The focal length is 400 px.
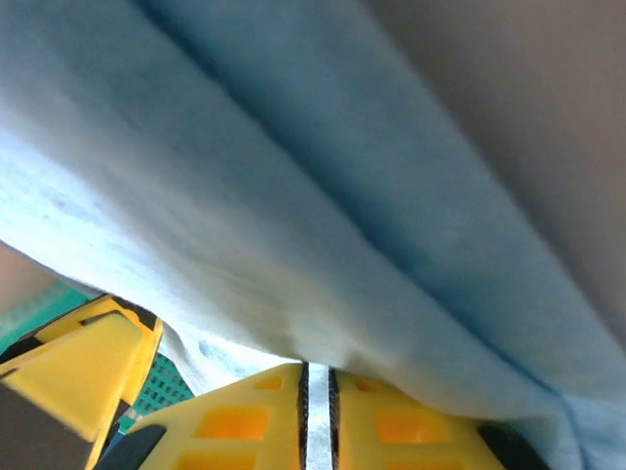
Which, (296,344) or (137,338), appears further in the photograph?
(137,338)

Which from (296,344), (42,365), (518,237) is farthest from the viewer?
(42,365)

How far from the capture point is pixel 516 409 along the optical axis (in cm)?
6.0

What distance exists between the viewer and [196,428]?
6.3 cm

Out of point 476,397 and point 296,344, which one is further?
point 296,344

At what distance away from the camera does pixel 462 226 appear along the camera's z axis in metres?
0.052

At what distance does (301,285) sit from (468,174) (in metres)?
0.031

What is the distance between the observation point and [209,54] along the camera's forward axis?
51mm

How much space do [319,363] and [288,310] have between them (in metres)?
0.020

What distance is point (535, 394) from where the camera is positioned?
0.060 metres

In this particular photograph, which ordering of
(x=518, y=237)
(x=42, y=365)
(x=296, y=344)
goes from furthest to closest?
(x=42, y=365)
(x=296, y=344)
(x=518, y=237)

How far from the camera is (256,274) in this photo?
0.071 meters

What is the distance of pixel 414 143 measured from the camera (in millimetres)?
49

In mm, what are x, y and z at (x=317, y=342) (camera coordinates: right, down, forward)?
(1, 21, 80)

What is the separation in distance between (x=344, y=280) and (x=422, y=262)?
12mm

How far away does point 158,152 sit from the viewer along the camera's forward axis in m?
0.060

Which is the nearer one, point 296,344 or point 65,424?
point 296,344

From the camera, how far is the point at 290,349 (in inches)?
3.51

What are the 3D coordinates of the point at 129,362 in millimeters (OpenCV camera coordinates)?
(-69, 48, 151)

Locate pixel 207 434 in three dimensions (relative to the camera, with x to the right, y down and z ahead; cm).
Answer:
(-1.7, 3.2, 6.4)

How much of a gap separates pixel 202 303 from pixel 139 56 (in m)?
0.056

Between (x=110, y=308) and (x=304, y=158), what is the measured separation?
0.549ft

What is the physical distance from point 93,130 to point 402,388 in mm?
67
